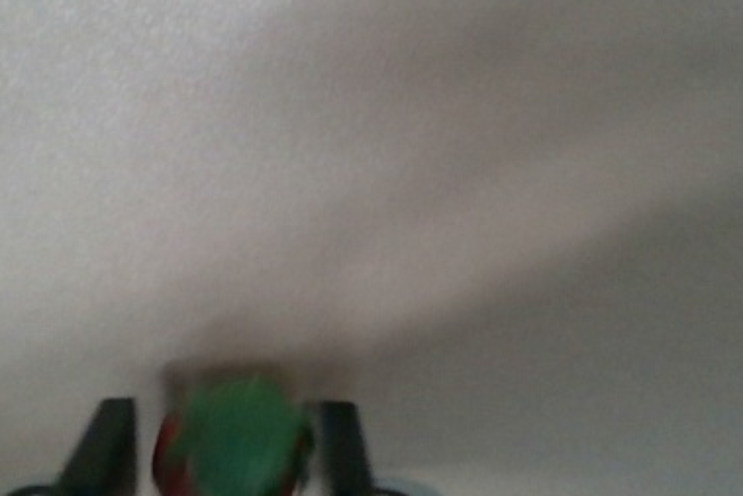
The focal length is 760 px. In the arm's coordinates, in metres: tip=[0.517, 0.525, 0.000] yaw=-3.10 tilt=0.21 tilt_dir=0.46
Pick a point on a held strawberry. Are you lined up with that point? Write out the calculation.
Held strawberry: pixel (234, 469)
Going straight down, the gripper lands at: (231, 443)
Error right in the image: about 0.006 m
Error up in the image: about 0.007 m (as if seen from straight overhead; perspective puts the point's pixel below the landing spot)
Image right, in the arm's axes = (cos(yaw), sin(yaw)) = (cos(-3.10), sin(-3.10)) = (-0.999, -0.042)
Image up, in the arm's axes = (-sin(yaw), cos(yaw)) = (0.042, -0.999)
Move = error right * image right + error up * image up = 0.006 * (-0.999, -0.042) + 0.007 * (0.042, -0.999) = (-0.006, -0.007) m
Goal = tip + move = (0.517, 0.525) + (-0.006, -0.007) = (0.511, 0.518) m
Length of the move = sqrt((-0.006)^2 + (-0.007)^2) = 0.009 m
Lined up (within 0.02 m)? 0.009 < 0.02, so yes
